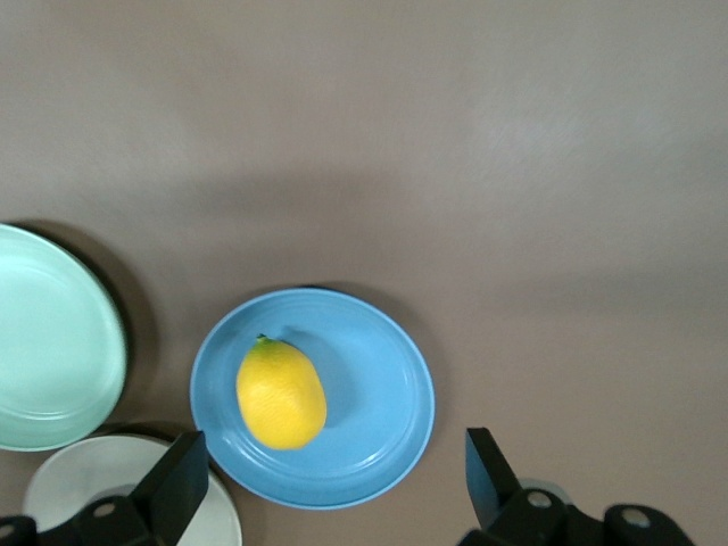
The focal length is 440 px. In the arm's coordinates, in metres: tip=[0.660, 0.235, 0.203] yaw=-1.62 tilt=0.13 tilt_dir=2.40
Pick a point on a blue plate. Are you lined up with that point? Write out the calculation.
Blue plate: at (372, 370)
Spot straight below the gripper: (369, 304)
Gap right in the image ≈ 0.002 m
Gap up in the image ≈ -0.060 m
Image right, in the arm's axes = (cos(yaw), sin(yaw)) = (cos(-1.62), sin(-1.62)) = (-0.049, -0.999)
Image up, in the arm's axes = (-sin(yaw), cos(yaw)) = (0.999, -0.049)
Move = gap right * image right + gap up * image up = 0.002 * (-0.049, -0.999) + (-0.060) * (0.999, -0.049) = (-0.060, 0.001) m
Goal = tip + move = (0.660, 0.235) + (-0.060, 0.001) = (0.600, 0.236) m
Distance to move = sqrt((-0.060)^2 + 0.001^2) = 0.060 m
Lined up (within 0.02 m)? 0.060 >= 0.02, so no
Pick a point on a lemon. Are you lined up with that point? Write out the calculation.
Lemon: at (281, 400)
Spot straight below the gripper: (369, 304)
Gap right in the image ≈ -0.059 m
Gap up in the image ≈ -0.060 m
Image right, in the arm's axes = (cos(yaw), sin(yaw)) = (cos(-1.62), sin(-1.62)) = (-0.049, -0.999)
Image up, in the arm's axes = (-sin(yaw), cos(yaw)) = (0.999, -0.049)
Move = gap right * image right + gap up * image up = -0.059 * (-0.049, -0.999) + (-0.060) * (0.999, -0.049) = (-0.057, 0.062) m
Goal = tip + move = (0.660, 0.235) + (-0.057, 0.062) = (0.603, 0.297) m
Distance to move = sqrt((-0.057)^2 + 0.062^2) = 0.084 m
Lined up (within 0.02 m)? 0.084 >= 0.02, so no
